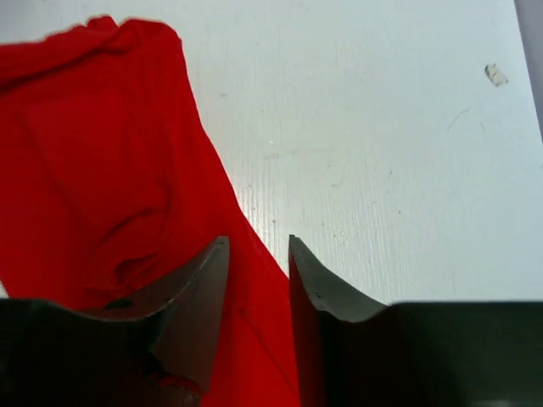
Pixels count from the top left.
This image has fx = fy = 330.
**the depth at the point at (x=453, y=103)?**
roughly 339 mm

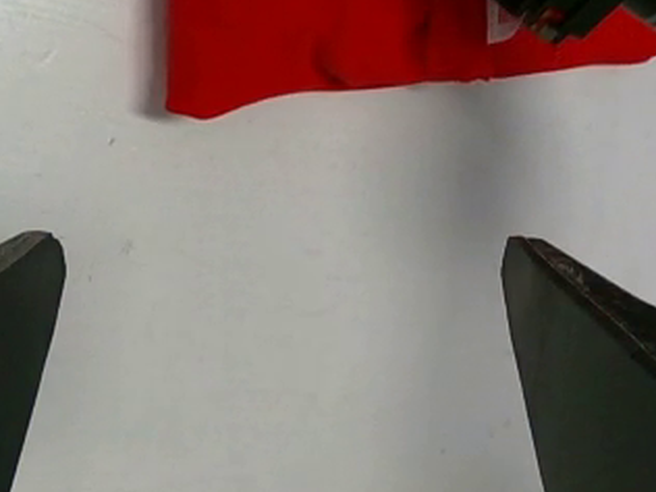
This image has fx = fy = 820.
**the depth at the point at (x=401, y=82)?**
roughly 393 mm

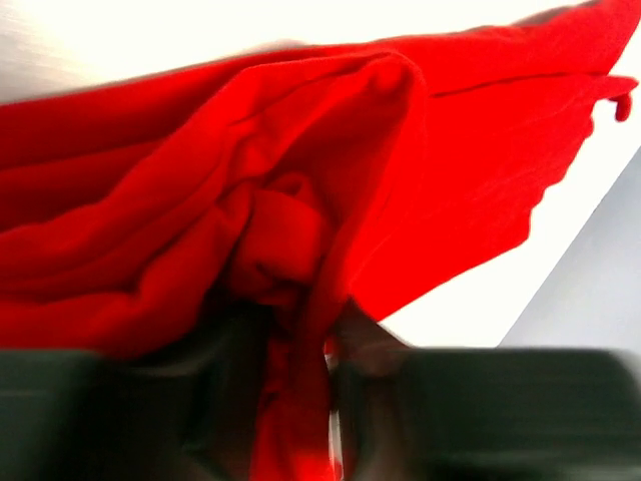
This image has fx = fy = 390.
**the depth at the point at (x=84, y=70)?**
roughly 94 mm

